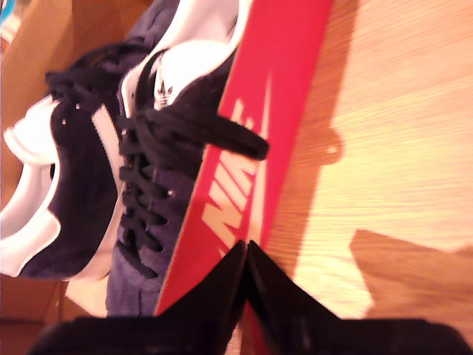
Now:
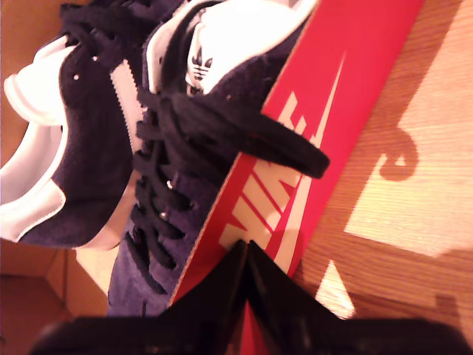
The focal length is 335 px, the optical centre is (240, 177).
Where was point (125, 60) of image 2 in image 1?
[103, 104]
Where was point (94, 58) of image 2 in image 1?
[78, 107]
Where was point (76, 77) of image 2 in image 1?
[64, 122]
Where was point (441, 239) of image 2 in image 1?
[343, 199]
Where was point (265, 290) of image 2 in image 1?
on the gripper
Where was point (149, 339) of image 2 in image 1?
on the gripper
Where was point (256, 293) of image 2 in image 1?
on the gripper
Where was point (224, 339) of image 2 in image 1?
on the gripper
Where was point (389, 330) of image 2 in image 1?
on the gripper
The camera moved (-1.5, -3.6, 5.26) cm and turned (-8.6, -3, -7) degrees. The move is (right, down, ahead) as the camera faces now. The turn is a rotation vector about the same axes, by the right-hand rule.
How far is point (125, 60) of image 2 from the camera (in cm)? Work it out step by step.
Match in image 1: (103, 104)
Lens distortion: small
Corrected for the turn = (103, 104) rotated by (8.6, 3, 7) degrees = (130, 35)
Shift in y = 35 − 60 = -25 px
Pixels from centre = 35 − 177 = -142 px
Depth = (focal length × move down − pixels from centre × move ahead) / shift = (335 × (-3.6) − (-142) × 5.26) / (-25) = (-1206 − (-746.92)) / (-25) = -459.08 / (-25) = 18.4 cm
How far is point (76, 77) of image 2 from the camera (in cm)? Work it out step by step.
Match in image 1: (64, 122)
Lens distortion: small
Corrected for the turn = (64, 122) rotated by (8.6, 3, 7) degrees = (90, 50)
Shift in y = 50 − 77 = -27 px
Pixels from centre = 50 − 177 = -127 px
Depth = (focal length × move down − pixels from centre × move ahead) / shift = (335 × (-3.6) − (-127) × 5.26) / (-27) = (-1206 − (-668.02)) / (-27) = -537.98 / (-27) = 19.9 cm
